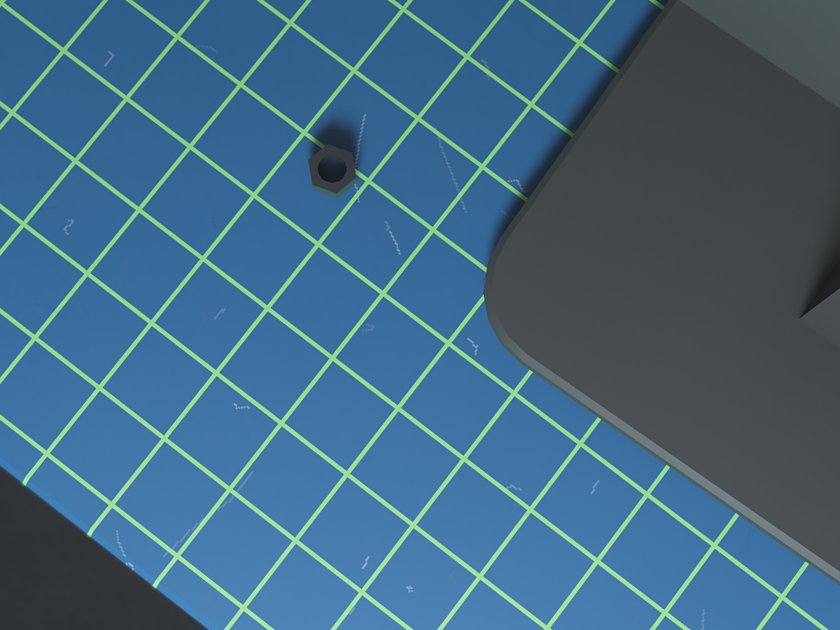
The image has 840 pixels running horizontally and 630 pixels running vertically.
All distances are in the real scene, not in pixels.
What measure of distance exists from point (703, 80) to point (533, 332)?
8.9 centimetres

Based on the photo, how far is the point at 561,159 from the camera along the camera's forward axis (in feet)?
1.814

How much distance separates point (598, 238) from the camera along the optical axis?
1.800 feet

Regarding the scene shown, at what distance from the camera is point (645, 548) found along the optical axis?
0.545 metres

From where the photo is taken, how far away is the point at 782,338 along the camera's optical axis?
545mm

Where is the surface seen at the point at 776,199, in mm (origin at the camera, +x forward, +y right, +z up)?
(551, 102, 33)

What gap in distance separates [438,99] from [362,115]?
0.023 metres

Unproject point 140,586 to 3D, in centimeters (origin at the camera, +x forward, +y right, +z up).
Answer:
(130.3, -18.9, -18.3)

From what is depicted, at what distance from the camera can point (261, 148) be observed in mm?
562

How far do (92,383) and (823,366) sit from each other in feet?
0.681

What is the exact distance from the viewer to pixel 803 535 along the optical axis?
536 mm

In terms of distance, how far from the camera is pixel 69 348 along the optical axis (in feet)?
1.810

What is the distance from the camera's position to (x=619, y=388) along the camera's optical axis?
0.542 meters

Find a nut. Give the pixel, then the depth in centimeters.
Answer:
(328, 156), 55.6 centimeters

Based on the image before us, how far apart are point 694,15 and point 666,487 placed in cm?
13.7
